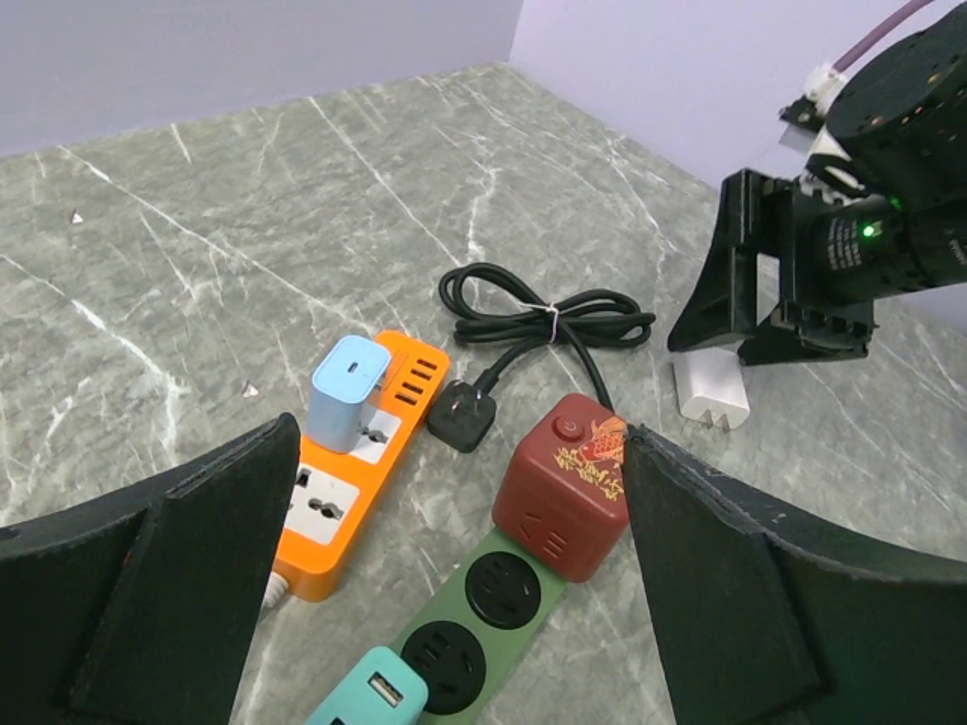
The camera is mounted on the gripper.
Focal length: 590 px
Q1. Keeping the gripper fixed, which way in the image must the dark red cube adapter at 559,505 be moved to line up with it: left or right?
(A) right
(B) left
A1. B

Q2. From the camera's view, does the gripper sit left or right of the green power strip at 505,645?
(A) right
(B) left
A2. B

Q3. the spot where the dark red cube adapter at 559,505 is: what camera-relative move (left/right, up/down, forward/back) gets the teal adapter at 381,694 there?
(A) left 6.6 cm, up 4.9 cm and forward 5.9 cm
(B) left 6.6 cm, down 4.9 cm and forward 5.9 cm
(C) right 6.6 cm, down 4.9 cm and forward 5.9 cm
(D) right 6.6 cm, up 4.9 cm and forward 5.9 cm
A3. D

Q4. gripper left of the orange power strip at 310,558?
(A) Yes
(B) No
A4. B

